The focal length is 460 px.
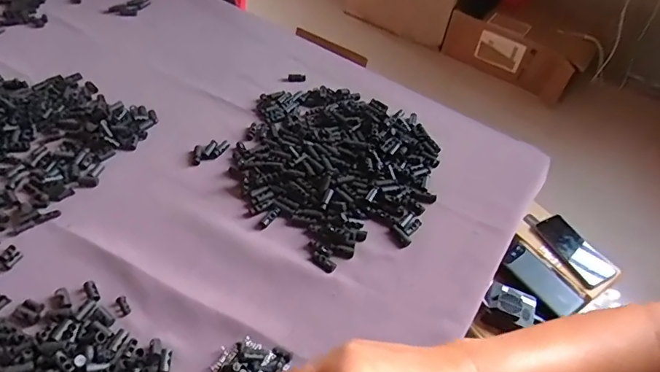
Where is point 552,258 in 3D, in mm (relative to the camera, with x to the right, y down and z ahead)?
(461, 150, 947)

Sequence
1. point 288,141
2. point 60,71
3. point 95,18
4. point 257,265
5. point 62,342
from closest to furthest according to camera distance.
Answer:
1. point 62,342
2. point 257,265
3. point 288,141
4. point 60,71
5. point 95,18

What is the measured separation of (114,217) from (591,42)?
2071 mm

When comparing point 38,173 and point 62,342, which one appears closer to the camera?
point 62,342

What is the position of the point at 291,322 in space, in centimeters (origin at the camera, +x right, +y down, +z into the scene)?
(-3.3, 11.7, 39.4)

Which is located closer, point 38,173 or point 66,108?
point 38,173

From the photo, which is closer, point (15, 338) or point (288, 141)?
point (15, 338)

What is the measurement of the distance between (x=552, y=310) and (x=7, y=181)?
85.2 cm

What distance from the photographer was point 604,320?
1.152 ft

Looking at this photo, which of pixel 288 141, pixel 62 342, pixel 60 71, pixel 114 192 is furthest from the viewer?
pixel 60 71

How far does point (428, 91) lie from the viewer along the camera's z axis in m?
1.951

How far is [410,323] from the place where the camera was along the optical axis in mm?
412

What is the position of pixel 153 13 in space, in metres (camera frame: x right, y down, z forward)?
(-0.283, -0.276, 0.732)

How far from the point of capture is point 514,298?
79.9 cm

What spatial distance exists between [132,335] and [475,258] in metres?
0.325

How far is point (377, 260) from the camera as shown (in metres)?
0.450

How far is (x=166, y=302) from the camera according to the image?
39.7 cm

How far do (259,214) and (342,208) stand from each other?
8.6 centimetres

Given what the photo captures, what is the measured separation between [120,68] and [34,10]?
0.700 feet

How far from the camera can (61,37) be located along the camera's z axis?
66.3cm

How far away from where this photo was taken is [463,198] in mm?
528

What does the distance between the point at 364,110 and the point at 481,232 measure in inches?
8.44

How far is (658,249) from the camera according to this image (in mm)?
1304
